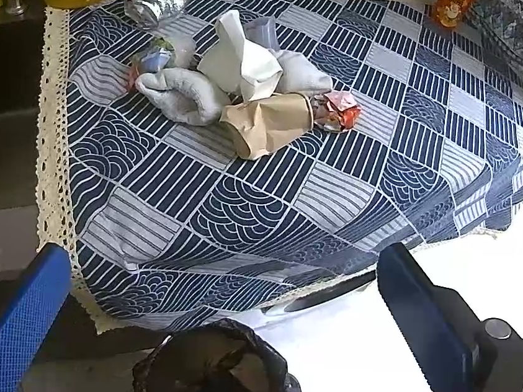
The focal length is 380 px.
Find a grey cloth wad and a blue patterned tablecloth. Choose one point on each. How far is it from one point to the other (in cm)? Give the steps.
Grey cloth wad: at (182, 93), depth ≈ 39.7 cm
Blue patterned tablecloth: at (287, 224), depth ≈ 36.4 cm
Gap in the image plane ≈ 16.8 cm
Depth gap = 39.7 - 36.4 = 3.3 cm
Distance = √(gap in the image plane² + depth gap²) = √(16.8² + 3.3²) = 17.1 cm
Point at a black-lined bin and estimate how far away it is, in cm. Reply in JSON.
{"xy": [213, 385], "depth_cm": 61.1}
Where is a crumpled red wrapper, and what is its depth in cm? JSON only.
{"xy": [337, 112], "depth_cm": 42.2}
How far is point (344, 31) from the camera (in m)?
0.592
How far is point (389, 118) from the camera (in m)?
0.477
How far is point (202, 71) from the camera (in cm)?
43.0
